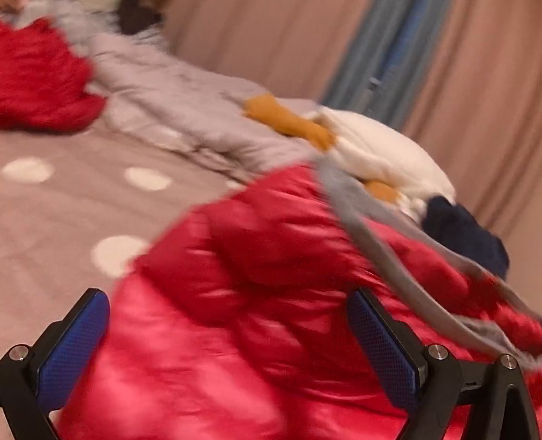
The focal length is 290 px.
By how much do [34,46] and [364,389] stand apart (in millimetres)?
668

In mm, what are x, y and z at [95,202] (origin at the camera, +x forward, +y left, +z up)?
(307, 210, 20)

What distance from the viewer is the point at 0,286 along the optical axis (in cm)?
15.6

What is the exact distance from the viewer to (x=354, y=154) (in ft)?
2.35

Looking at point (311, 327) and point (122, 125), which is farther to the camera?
point (122, 125)

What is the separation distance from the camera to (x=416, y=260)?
122mm

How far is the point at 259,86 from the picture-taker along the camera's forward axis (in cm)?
122.3

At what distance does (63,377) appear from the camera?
0.201 feet

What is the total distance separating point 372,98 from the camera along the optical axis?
124.3 cm

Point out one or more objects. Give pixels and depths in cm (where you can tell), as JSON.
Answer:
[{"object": "grey quilt", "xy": [176, 104], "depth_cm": 64.6}, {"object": "grey trim band", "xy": [374, 242]}, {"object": "shiny red puffer jacket", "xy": [257, 309]}, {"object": "folded dark red jacket", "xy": [24, 82], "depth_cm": 31.3}]

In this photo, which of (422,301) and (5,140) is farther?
(5,140)

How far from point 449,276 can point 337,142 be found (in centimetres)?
64.6

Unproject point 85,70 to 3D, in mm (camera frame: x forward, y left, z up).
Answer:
(435, 358, 296)

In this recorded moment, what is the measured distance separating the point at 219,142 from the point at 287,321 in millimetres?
544

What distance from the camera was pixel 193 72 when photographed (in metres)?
0.99

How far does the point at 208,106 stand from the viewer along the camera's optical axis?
0.75 meters

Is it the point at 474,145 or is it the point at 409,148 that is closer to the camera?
the point at 409,148

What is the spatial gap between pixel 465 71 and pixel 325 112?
950 mm
